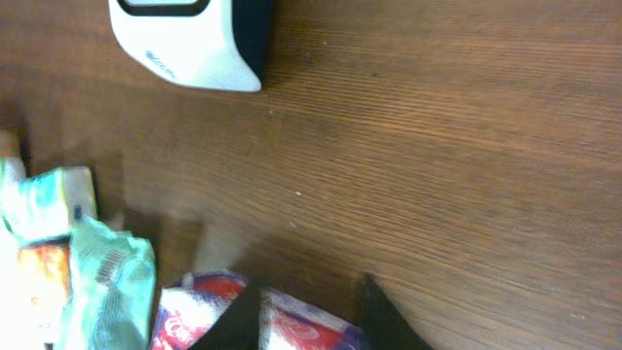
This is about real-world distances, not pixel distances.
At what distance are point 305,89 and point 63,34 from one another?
27.2 centimetres

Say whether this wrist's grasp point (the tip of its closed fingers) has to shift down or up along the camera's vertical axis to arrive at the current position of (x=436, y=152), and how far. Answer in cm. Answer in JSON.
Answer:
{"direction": "up", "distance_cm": 4.8}

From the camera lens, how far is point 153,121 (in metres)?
0.263

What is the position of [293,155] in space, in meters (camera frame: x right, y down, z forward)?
(-0.010, -0.013, 0.217)

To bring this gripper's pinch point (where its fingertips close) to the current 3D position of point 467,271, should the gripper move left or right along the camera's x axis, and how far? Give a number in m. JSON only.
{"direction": "right", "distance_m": 0.090}

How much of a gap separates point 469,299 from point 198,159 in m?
0.205

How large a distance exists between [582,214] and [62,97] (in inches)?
16.44

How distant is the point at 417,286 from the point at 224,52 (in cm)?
17.4

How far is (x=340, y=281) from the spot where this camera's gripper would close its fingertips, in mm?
112

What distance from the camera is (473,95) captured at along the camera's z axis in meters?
0.182

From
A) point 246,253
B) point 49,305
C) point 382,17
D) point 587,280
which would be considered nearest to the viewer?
point 587,280

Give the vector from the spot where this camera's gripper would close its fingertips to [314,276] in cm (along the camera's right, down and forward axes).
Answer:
(0.4, 3.2, 11.1)

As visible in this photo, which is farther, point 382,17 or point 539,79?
point 382,17

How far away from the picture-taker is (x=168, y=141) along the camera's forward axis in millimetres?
255

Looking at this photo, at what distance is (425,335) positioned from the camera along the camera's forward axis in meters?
0.180

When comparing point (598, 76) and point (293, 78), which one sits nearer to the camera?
point (598, 76)

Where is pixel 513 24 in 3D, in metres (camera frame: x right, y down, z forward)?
(0.117, -0.085, 0.178)

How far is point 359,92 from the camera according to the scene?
0.205m

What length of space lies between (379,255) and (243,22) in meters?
0.160

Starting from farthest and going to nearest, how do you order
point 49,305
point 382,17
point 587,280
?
1. point 49,305
2. point 382,17
3. point 587,280

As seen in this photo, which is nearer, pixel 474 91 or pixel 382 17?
pixel 474 91

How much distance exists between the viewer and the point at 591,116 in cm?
16.2

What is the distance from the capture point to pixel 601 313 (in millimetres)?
155

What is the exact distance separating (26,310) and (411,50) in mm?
359

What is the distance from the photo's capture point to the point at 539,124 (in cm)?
16.9

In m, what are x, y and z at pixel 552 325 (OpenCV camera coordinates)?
(0.126, 0.078, 0.161)

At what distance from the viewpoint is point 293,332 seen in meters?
0.161
